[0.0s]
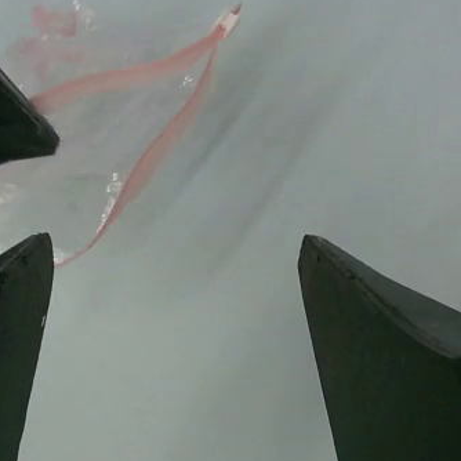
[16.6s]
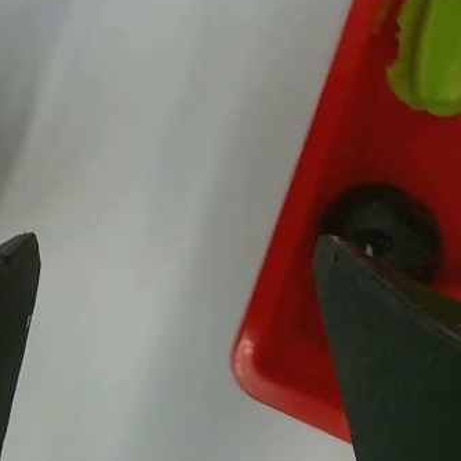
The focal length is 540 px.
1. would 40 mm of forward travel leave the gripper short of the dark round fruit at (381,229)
yes
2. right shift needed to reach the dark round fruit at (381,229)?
yes
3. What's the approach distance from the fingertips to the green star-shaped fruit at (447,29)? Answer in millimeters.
roughly 155 mm
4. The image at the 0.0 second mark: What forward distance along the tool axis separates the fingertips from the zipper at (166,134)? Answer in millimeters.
roughly 252 mm
